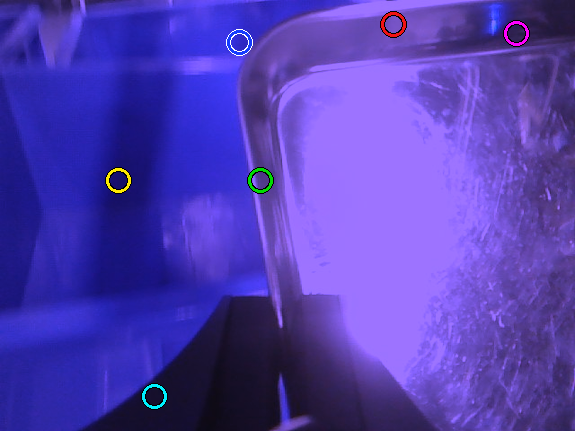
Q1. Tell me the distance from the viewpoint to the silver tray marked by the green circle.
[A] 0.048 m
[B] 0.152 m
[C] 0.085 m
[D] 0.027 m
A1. [B]

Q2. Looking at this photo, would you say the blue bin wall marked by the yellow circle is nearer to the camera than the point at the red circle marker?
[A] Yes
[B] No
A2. [B]

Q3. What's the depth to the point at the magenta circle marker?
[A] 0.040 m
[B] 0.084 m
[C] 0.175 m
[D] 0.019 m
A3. [C]

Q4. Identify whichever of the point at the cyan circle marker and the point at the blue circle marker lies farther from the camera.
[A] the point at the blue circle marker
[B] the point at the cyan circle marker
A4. [A]

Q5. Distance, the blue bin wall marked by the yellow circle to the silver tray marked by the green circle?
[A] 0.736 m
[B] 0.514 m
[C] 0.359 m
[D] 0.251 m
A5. [C]

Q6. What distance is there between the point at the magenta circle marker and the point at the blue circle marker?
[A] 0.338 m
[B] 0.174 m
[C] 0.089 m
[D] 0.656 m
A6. [D]

